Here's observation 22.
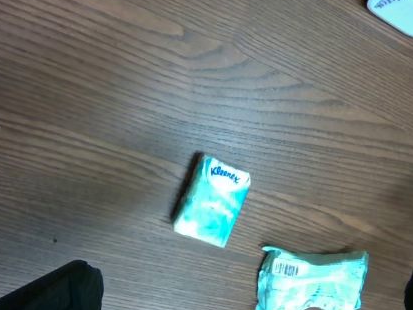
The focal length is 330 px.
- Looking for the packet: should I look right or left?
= right
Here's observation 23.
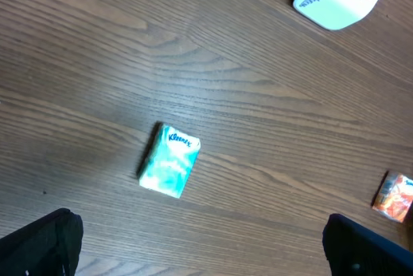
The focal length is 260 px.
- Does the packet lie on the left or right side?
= right
